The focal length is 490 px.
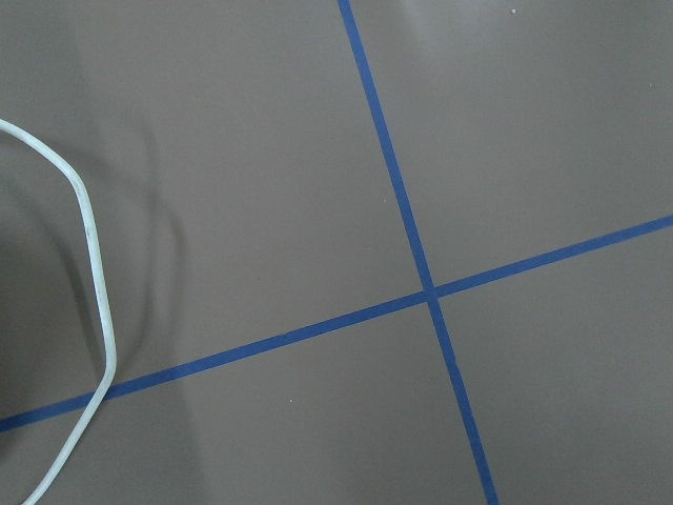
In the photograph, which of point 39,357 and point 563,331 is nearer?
point 39,357

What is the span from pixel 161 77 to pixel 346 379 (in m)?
0.303

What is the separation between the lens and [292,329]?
415mm

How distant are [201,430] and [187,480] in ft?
0.134

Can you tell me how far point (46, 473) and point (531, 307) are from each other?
0.427 m

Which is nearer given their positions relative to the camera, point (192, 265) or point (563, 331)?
point (192, 265)

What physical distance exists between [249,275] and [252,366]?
0.077 meters

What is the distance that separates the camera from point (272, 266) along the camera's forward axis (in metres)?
0.417

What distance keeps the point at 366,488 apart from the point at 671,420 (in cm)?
29.0

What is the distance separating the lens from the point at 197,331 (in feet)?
1.337

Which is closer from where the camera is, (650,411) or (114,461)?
(114,461)

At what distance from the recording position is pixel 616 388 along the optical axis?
1.458 ft

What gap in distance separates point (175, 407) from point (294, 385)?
0.100 m

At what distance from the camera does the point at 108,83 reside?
16.19 inches

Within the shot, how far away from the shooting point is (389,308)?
0.426 metres

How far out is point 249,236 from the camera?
0.417m

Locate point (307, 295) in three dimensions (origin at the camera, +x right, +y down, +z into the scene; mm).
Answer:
(-25, 35, 419)

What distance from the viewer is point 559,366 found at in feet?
1.443

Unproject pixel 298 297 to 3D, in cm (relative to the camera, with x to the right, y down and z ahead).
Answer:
(-3.3, 3.7, 41.8)

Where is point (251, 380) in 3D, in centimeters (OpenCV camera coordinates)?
(-7.1, 10.5, 40.9)

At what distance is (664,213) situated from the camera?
46.0 cm
